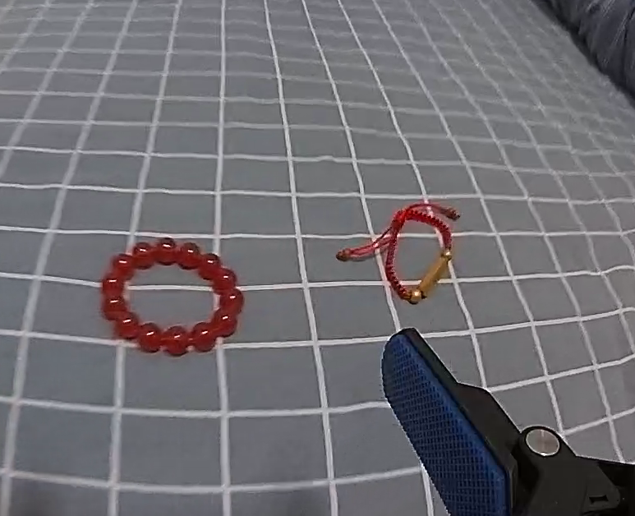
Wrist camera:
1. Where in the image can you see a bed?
(264, 34)
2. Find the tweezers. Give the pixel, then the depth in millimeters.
I don't see any tweezers in this image.
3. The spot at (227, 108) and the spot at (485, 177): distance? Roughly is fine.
218 millimetres.
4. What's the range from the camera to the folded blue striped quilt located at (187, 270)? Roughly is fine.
I can't find the folded blue striped quilt in this picture.
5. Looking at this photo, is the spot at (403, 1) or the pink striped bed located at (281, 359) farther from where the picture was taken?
I can't see the pink striped bed here.
